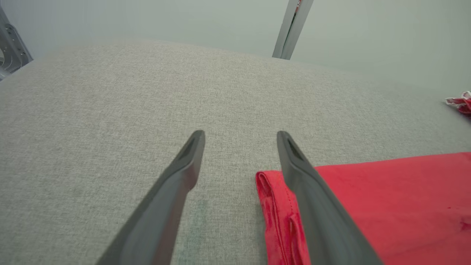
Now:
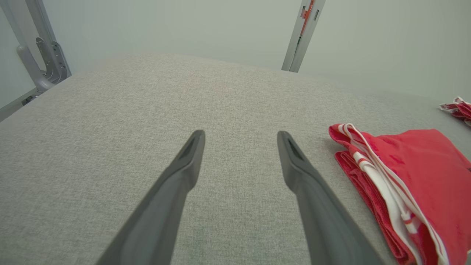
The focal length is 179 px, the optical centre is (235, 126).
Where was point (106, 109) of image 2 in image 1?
[39, 130]
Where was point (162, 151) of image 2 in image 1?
[112, 196]
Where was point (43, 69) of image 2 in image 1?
[1, 56]
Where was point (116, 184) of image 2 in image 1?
[45, 257]
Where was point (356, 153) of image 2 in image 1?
moved
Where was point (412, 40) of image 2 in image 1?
[415, 21]
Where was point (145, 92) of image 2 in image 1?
[96, 99]
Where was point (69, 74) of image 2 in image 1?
[30, 60]
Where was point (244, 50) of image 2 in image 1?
[231, 31]
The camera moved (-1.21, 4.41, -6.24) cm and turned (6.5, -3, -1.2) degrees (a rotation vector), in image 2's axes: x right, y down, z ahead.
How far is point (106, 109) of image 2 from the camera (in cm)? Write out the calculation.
In image 1: (39, 130)
Lens distortion: too large to triangulate
Depth: about 24.4 cm
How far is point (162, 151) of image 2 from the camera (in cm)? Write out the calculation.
In image 1: (112, 196)
Lens distortion: small
With the camera's turn undone = (112, 196) rotated by (-6.5, 3, 1.2) degrees = (118, 215)
Disparity in y = 215 - 151 = 64 px
Pixels from centre = 215 - 126 = 89 px
Depth = (focal length * move down - pixels from centre * move ahead) / disparity = (179 * 4.41 - 89 * (-6.24)) / 64 = (789.39 - (-555.36)) / 64 = 1344.75 / 64 = 21.0 cm
